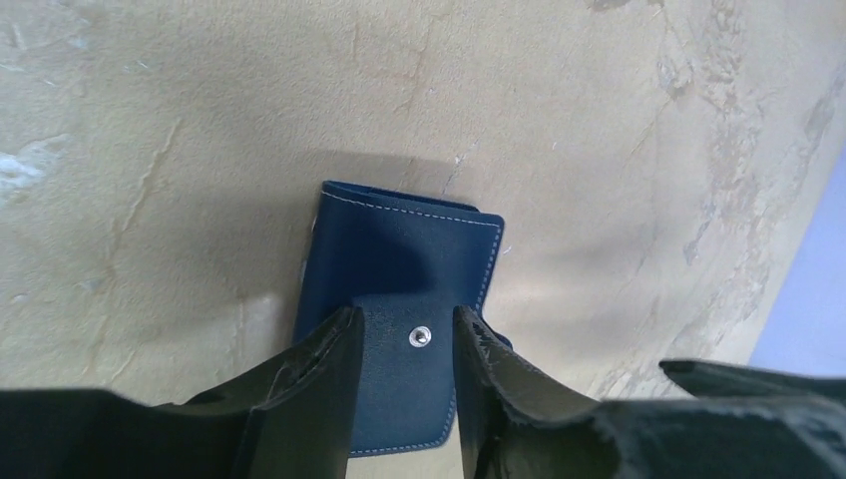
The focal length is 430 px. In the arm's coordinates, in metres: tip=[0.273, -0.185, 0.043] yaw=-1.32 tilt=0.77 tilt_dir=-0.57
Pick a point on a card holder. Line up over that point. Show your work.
Card holder: pixel (403, 251)
Where the gripper would land: (376, 293)
Gap right in the image ≈ 0.011 m
Gap up in the image ≈ 0.015 m
Image right, in the arm's axes = (cos(yaw), sin(yaw)) = (cos(-1.32), sin(-1.32)) = (0.248, -0.969)
Image up, in the arm's axes = (-sin(yaw), cos(yaw)) = (0.969, 0.248)
Move = gap right · image right + gap up · image up = 0.011 · (0.248, -0.969) + 0.015 · (0.969, 0.248) = (0.017, -0.007) m
New position = tip + move = (0.273, -0.185) + (0.017, -0.007) = (0.290, -0.192) m
Distance to move = √(0.017² + (-0.007)²) = 0.018 m
Lined up before the move (within 0.02 m)? 0.018 < 0.02, so yes
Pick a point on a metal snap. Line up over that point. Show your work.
Metal snap: pixel (421, 334)
Where the gripper would land: (376, 293)
Gap right in the image ≈ 0.020 m
Gap up in the image ≈ -0.025 m
Image right, in the arm's axes = (cos(yaw), sin(yaw)) = (cos(-1.32), sin(-1.32)) = (0.248, -0.969)
Image up, in the arm's axes = (-sin(yaw), cos(yaw)) = (0.969, 0.248)
Move = gap right · image right + gap up · image up = 0.020 · (0.248, -0.969) + (-0.025) · (0.969, 0.248) = (-0.019, -0.026) m
New position = tip + move = (0.273, -0.185) + (-0.019, -0.026) = (0.254, -0.211) m
Distance to move = √((-0.019)² + (-0.026)²) = 0.032 m
Lined up before the move (within 0.02 m)? 0.032 ≥ 0.02, so no
